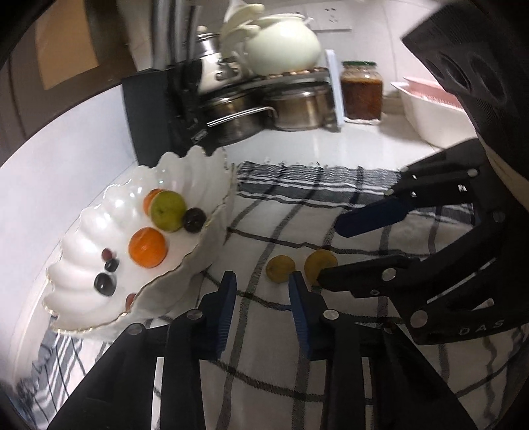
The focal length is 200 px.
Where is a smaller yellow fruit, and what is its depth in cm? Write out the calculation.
Position in the image: (280, 266)
Edge pixels: (271, 280), (288, 256)
Size in pixels = √((288 - 271)² + (280 - 256)²) = 29 px
Physical size ≈ 2.3 cm
Distance = focal length × physical size / size in pixels = 200 × 2.3 / 29 = 15.9 cm
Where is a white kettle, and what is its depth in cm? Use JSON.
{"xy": [263, 51], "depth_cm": 26.8}
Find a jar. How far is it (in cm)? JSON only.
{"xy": [360, 79], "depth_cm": 31.0}
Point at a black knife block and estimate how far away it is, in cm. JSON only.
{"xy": [158, 129], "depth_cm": 26.6}
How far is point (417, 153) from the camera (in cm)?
25.3
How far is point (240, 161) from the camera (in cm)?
35.3
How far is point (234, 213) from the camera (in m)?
0.24
